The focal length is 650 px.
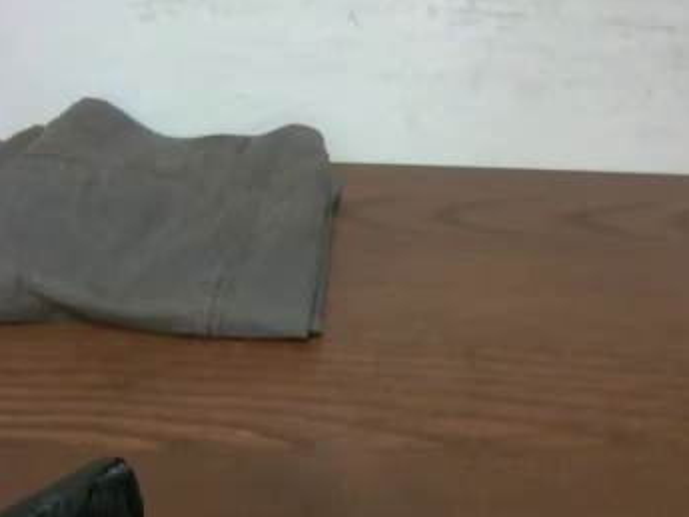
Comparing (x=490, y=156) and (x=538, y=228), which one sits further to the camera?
(x=490, y=156)

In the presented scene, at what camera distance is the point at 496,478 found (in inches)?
11.73

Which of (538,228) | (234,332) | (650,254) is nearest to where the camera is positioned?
(234,332)

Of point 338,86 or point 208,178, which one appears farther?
point 338,86

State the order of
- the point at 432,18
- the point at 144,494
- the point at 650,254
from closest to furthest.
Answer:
the point at 144,494
the point at 650,254
the point at 432,18

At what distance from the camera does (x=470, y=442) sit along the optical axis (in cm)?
31.6

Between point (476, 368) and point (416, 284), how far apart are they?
8.9 cm

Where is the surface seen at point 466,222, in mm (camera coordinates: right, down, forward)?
(97, -29, 508)

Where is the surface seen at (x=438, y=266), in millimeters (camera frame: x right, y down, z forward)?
(67, 6, 454)

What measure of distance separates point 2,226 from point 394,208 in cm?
26.9

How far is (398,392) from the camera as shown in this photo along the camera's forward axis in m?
0.349

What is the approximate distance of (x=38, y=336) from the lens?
399 millimetres

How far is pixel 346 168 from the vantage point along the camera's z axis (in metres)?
0.593

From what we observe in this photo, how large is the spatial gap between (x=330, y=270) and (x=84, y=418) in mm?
175

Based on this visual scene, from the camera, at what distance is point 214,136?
56.5 centimetres

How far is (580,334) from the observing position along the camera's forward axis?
386 millimetres

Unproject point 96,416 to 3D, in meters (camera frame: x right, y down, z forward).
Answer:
(-0.120, 0.078, 0.343)

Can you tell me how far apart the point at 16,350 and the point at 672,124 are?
540 millimetres

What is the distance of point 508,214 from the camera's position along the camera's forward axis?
0.521 meters

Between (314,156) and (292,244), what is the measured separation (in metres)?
0.120

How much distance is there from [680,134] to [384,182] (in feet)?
0.922

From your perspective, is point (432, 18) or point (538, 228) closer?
point (538, 228)

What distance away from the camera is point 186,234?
44.2 centimetres
